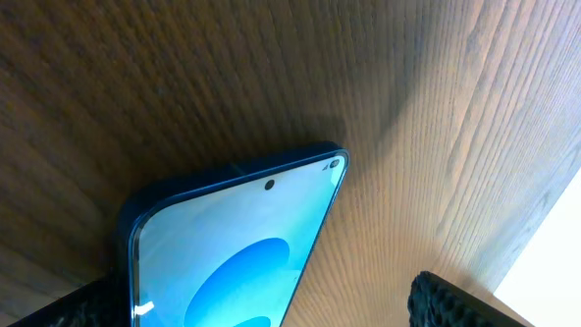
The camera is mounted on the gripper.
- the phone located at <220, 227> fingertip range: 2.5 centimetres
